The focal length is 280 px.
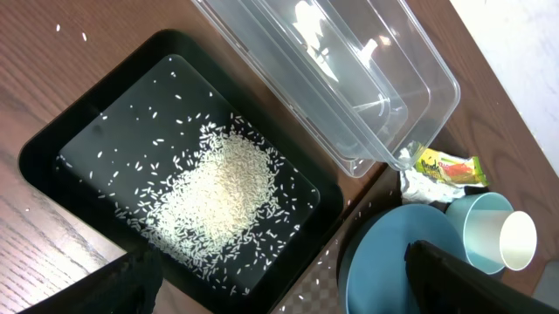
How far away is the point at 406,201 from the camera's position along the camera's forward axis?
15.32 inches

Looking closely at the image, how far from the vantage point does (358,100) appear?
1.275 ft

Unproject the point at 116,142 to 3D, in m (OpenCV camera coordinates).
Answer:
(-0.164, -0.015, 0.280)

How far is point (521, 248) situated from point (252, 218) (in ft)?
1.207

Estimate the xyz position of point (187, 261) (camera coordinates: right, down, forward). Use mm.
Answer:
(-101, 111, 303)

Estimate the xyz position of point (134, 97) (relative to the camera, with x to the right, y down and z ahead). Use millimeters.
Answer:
(-149, -61, 287)

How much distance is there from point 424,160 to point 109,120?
0.397 metres

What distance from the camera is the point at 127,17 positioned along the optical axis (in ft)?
0.942

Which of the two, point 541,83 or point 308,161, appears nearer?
point 308,161

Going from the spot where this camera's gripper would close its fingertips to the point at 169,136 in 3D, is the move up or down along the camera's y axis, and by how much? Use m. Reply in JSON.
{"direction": "up", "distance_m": 0.056}

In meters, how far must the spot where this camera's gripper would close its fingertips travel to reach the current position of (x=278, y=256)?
0.260

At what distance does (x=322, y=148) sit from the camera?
36.4cm

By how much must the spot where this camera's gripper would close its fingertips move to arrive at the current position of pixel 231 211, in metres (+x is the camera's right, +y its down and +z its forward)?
(-0.055, 0.027, 0.226)

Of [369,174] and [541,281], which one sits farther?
[541,281]

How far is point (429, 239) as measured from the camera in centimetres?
40.8

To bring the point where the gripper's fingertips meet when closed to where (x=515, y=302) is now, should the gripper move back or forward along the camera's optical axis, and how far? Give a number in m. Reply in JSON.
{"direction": "back", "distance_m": 0.039}

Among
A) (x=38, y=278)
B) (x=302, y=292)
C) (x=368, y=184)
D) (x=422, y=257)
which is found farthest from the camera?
(x=368, y=184)

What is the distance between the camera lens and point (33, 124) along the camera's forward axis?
0.258 m

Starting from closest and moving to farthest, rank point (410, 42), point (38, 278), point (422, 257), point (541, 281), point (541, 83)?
1. point (422, 257)
2. point (38, 278)
3. point (410, 42)
4. point (541, 83)
5. point (541, 281)

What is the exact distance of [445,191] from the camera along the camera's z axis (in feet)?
1.325

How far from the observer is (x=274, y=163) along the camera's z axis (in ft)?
1.118

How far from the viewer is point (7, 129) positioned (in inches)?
9.92

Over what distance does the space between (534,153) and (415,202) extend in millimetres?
343

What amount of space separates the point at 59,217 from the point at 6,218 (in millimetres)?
39

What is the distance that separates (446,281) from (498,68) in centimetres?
57.4

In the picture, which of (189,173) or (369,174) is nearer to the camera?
(189,173)

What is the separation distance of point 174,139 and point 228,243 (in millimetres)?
129
